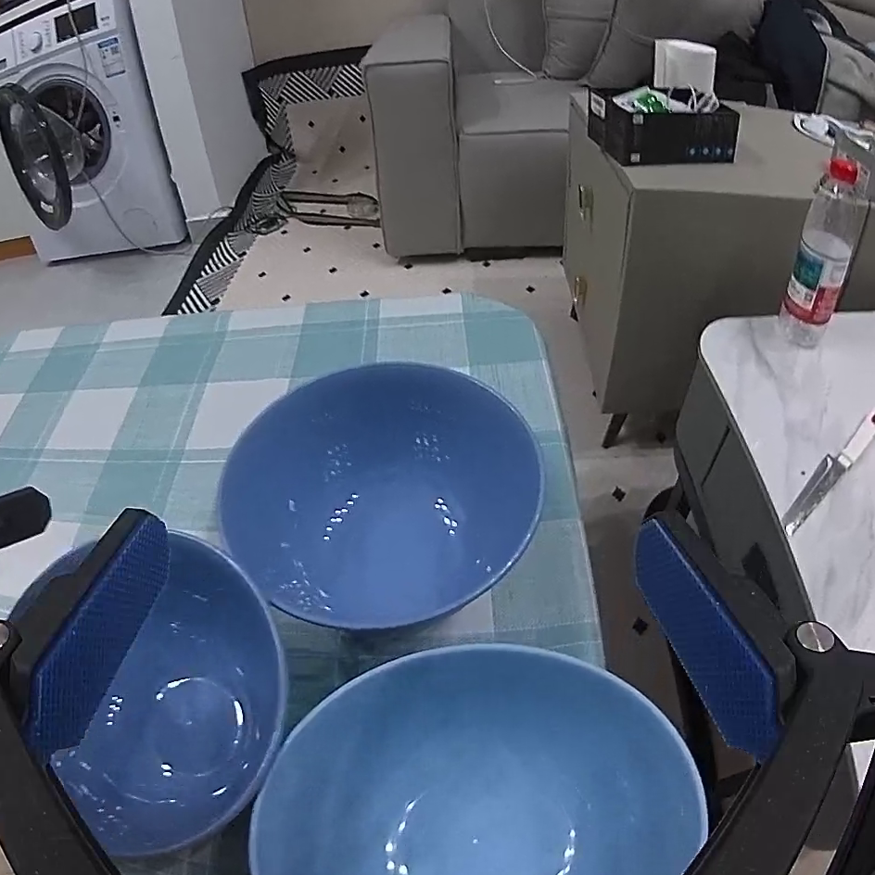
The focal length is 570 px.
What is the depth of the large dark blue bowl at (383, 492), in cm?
33.6
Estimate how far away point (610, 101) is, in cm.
62.4
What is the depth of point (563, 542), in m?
0.33
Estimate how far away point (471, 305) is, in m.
0.52
